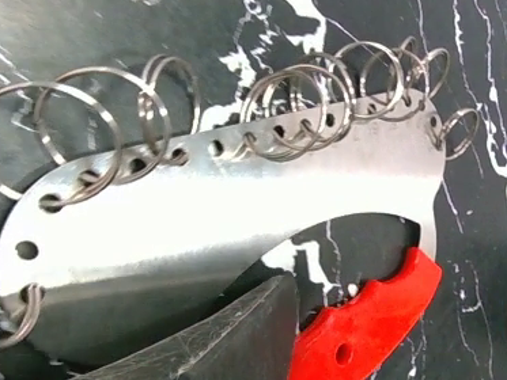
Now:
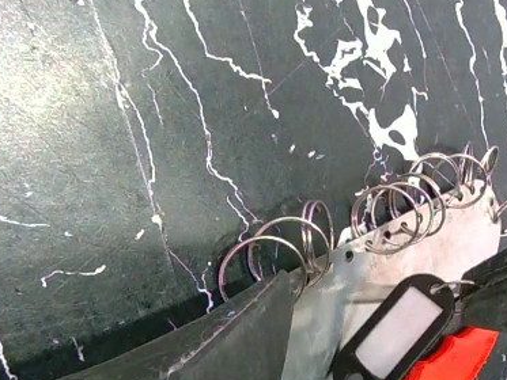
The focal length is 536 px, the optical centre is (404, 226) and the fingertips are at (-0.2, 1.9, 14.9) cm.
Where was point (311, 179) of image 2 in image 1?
[141, 34]
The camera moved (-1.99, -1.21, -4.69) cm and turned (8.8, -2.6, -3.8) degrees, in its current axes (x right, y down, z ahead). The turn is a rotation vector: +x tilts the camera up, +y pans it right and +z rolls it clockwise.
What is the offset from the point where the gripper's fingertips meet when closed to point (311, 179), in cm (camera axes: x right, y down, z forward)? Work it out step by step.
Same point in image 1: (141, 34)
Lens distortion: small
Without the rotation = (141, 34) rotated by (-8.8, 2.6, 3.8) degrees = (191, 111)
Disparity in x = 191 - 311 = -120 px
Pixels from centre = 191 - 404 = -213 px
Depth = (focal length * move right - pixels from centre * move ahead) / disparity = (536 * (-1.99) - (-213) * (-4.69)) / (-120) = (-1066.64 - 998.97) / (-120) = -2065.61 / (-120) = 17.2 cm
Right of the camera = (x - centre x) * depth / focal length = (311 - 404) * 17.2 / 536 = -3.0 cm
Down from the camera = (y - centre y) * depth / focal length = (179 - 226) * 17.2 / 536 = -1.5 cm
Offset = (right, down, depth) - fingertips = (-3.0, -1.5, 17.2) - (-0.2, 1.9, 14.9) = (-2.8, -3.4, 2.3) cm
If I closed now, would that point be between the fingertips? no
